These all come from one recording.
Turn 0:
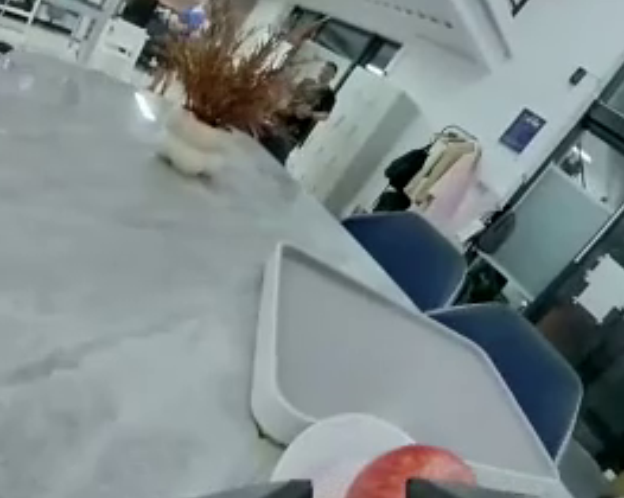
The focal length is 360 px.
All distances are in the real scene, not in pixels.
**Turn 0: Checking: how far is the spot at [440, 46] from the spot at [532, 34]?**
Approximately 111 centimeters.

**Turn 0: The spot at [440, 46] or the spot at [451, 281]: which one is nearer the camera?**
The spot at [451, 281] is the nearer one.

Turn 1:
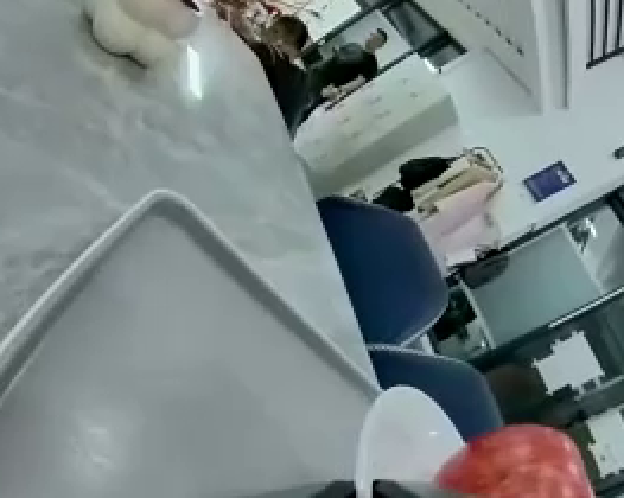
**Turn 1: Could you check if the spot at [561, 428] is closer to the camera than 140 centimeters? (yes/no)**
No

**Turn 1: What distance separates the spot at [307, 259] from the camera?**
That's 45 centimeters.

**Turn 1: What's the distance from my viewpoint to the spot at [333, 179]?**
403 centimeters or so.

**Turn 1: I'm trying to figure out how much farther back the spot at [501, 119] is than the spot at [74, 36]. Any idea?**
Around 323 centimeters deeper.

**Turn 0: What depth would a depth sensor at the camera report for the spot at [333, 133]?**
About 429 centimeters from the camera.

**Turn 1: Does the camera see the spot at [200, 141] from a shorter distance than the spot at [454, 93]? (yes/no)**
Yes

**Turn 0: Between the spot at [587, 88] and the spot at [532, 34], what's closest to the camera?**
The spot at [587, 88] is closest.

